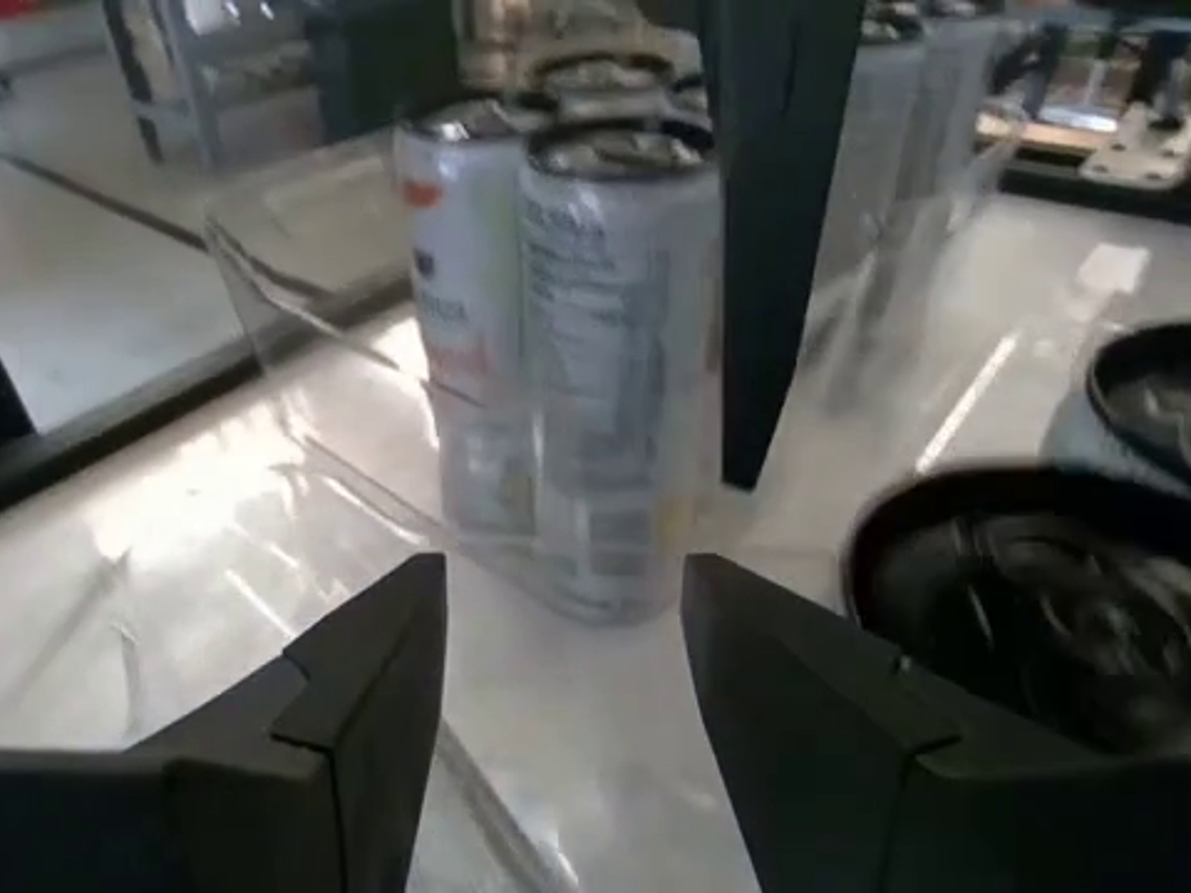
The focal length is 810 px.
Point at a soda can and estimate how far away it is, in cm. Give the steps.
Pixel: (606, 83)
Opposite edges: (534, 84), (668, 84)
Span in pixels = 668 - 534 = 134 px
Real span ≈ 4.4 cm
Depth = focal length × real span / span in pixels = 810 × 4.4 / 134 = 26.6 cm
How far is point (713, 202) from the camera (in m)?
0.21
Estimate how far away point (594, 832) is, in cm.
22.8
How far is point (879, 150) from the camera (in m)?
0.31
